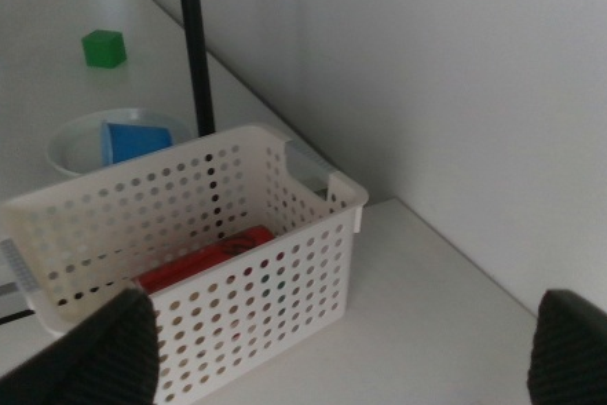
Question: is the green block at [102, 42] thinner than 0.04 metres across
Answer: no

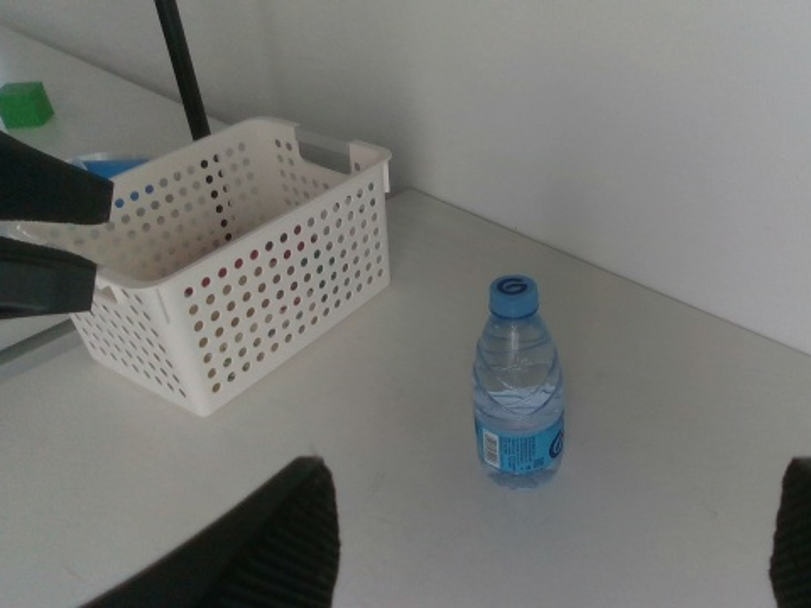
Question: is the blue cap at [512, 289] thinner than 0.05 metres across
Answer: yes

